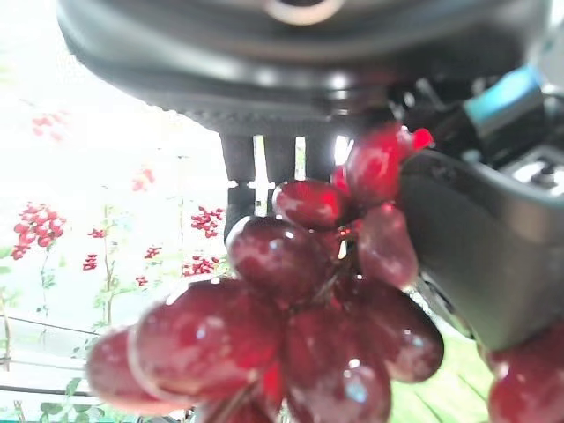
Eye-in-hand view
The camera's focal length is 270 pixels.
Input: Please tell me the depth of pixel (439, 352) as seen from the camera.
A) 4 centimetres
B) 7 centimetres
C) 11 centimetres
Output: B)
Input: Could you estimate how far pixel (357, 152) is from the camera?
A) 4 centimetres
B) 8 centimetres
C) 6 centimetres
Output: B)
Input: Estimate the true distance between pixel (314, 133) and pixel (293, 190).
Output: 2 centimetres.
